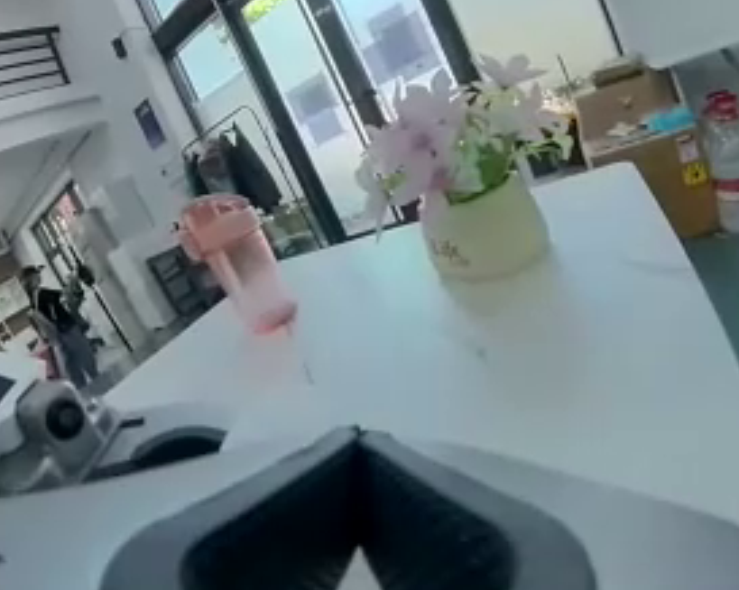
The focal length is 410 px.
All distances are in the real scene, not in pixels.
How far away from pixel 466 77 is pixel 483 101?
2.523m

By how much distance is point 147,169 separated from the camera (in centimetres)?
358.3

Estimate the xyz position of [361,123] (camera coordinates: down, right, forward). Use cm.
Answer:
(-129.9, -6.4, 290.5)

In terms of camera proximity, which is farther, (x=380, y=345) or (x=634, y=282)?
(x=380, y=345)

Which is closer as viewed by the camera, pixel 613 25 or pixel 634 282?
pixel 634 282

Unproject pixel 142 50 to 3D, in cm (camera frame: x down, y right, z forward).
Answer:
(-216.8, -208.8, 300.0)

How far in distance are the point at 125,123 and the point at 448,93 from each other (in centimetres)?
421.1

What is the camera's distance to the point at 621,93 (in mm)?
1608

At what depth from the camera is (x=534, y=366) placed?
0.246m

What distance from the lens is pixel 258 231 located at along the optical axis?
48.6 centimetres

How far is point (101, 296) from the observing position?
4.125 meters

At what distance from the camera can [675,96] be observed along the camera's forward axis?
1423mm

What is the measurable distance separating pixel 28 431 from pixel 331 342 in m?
0.284

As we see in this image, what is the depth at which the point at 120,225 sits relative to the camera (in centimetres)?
386.9

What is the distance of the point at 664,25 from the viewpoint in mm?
1553

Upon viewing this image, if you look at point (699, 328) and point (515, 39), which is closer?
point (699, 328)

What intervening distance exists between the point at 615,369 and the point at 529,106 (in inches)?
8.55

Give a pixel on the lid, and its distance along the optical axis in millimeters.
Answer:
[234, 217], 460 millimeters
